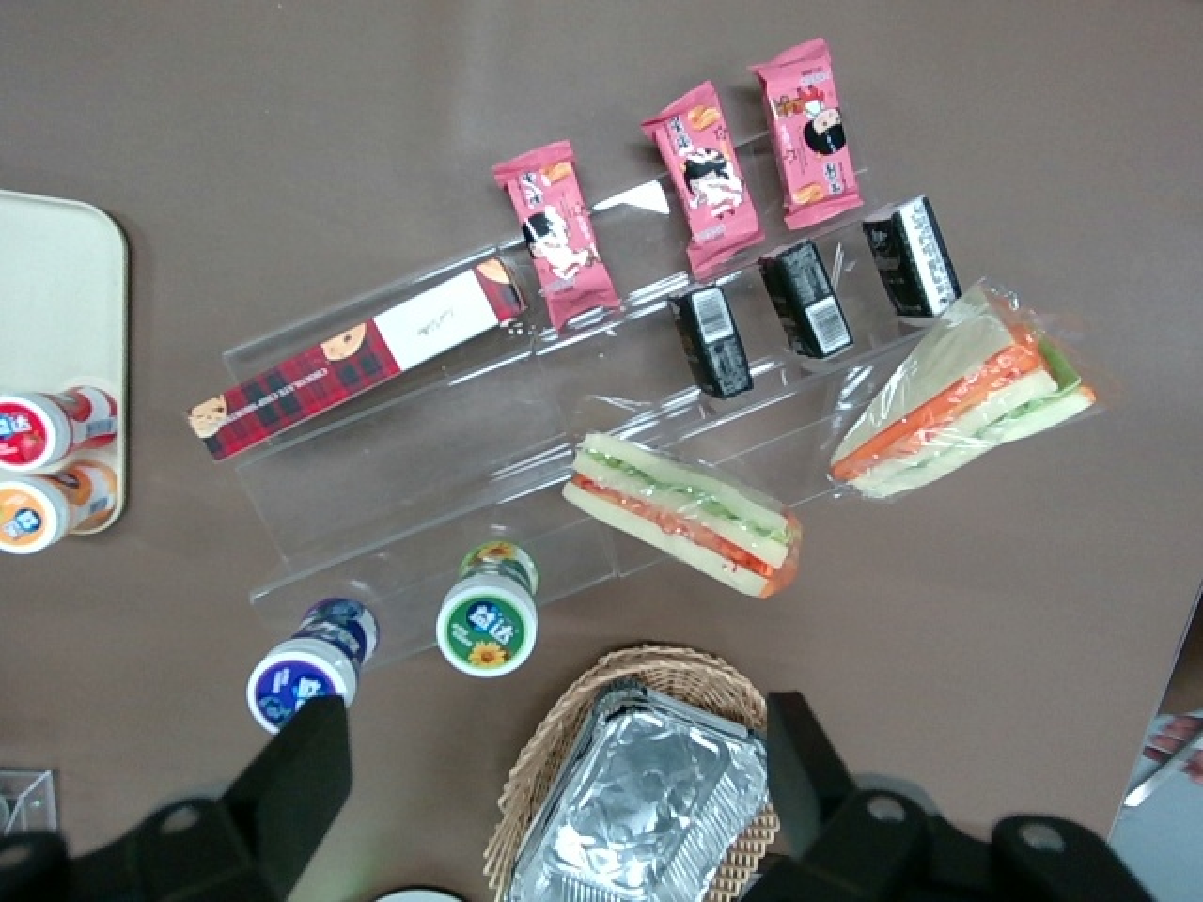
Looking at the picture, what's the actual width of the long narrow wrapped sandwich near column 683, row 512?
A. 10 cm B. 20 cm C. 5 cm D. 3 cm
C
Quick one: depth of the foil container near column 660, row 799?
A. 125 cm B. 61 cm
B
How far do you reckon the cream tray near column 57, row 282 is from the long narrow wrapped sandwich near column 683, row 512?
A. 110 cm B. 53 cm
B
